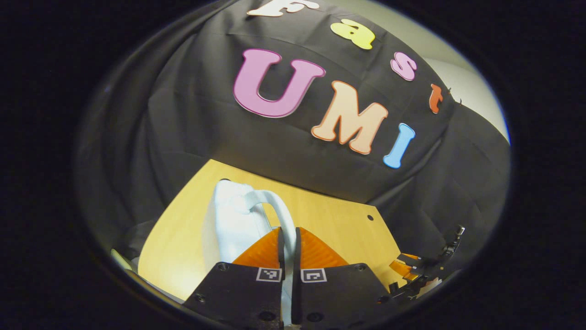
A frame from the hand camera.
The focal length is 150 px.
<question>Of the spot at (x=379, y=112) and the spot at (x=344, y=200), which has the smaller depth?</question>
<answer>the spot at (x=379, y=112)</answer>
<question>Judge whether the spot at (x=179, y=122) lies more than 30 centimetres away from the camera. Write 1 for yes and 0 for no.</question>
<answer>1</answer>
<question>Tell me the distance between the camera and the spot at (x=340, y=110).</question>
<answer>approx. 52.8 centimetres</answer>
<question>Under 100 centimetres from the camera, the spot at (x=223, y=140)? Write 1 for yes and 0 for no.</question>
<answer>1</answer>
